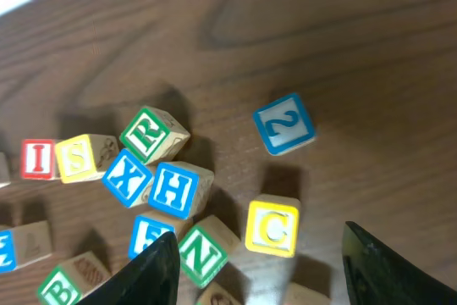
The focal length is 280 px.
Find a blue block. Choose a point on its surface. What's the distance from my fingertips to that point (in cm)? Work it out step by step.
Where the fingertips would meet: at (251, 252), depth ≈ 9.5 cm
Blue block: at (282, 119), depth ≈ 16.4 cm
Ahead = object depth − fingertip depth = 16.4 − 9.5 = 6.9 cm
Right of the fingertips ≈ 1.8 cm
Down from the fingertips ≈ -5.4 cm
Total distance = √(ahead² + right² + down²) = √(6.9² + 1.8² + (-5.4)²) = 8.9 cm
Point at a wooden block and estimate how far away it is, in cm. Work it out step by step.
Position in the image: (274, 214)
Opposite edges: (247, 222), (297, 228)
Apparent size = √((297 − 247)² + (228 − 222)²) = 50 px
True size ≈ 3.0 cm
Depth = focal length × true size ÷ apparent size = 280 × 3.0 ÷ 50 = 16.8 cm
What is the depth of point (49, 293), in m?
0.199
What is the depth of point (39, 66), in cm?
24.2
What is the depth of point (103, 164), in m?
0.201
